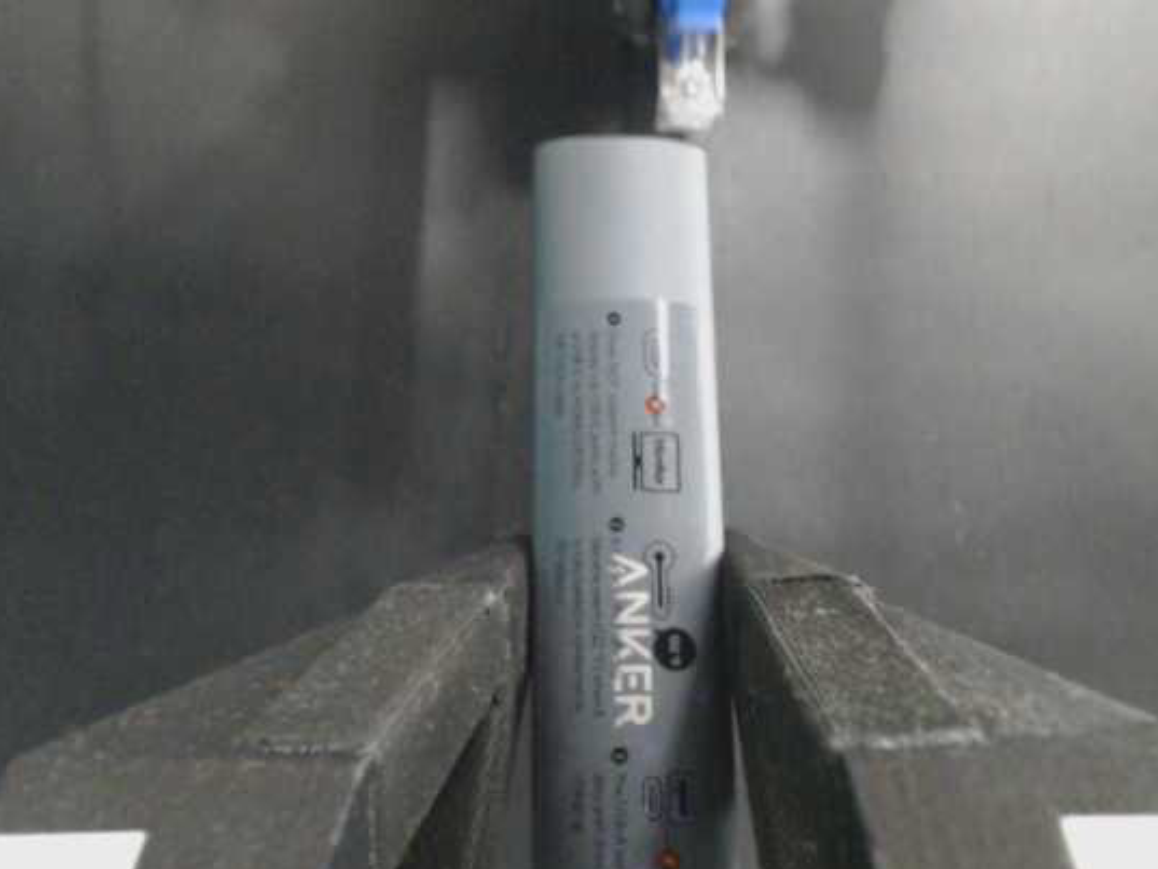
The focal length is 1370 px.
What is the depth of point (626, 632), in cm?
14.9
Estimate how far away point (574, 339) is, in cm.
15.5
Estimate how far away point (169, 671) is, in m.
0.250
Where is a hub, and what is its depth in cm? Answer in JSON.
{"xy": [630, 561], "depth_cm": 15.0}
